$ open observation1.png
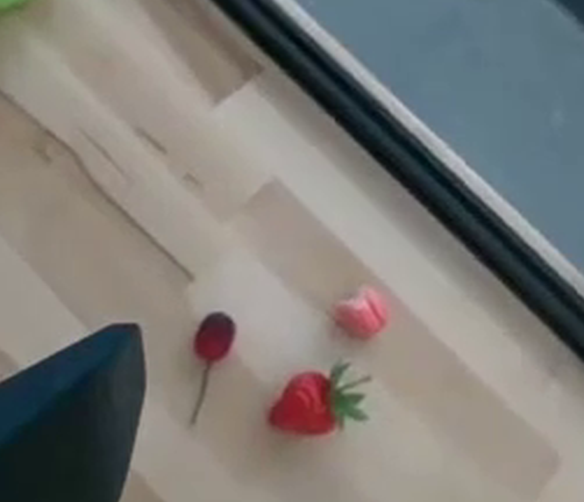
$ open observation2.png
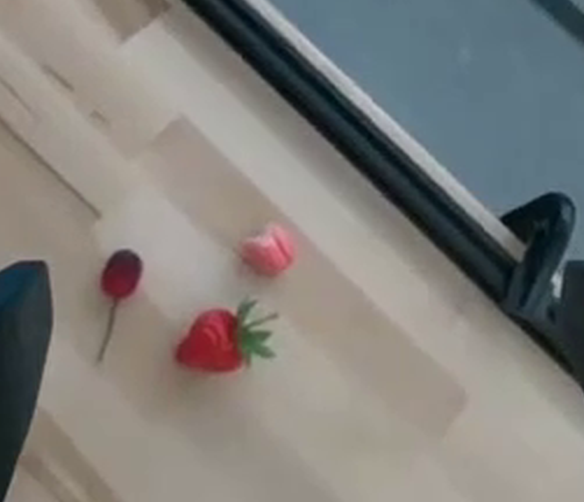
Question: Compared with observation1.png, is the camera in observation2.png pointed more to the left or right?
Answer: right

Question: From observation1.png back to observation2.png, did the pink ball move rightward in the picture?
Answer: no

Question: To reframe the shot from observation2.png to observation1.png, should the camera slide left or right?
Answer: left

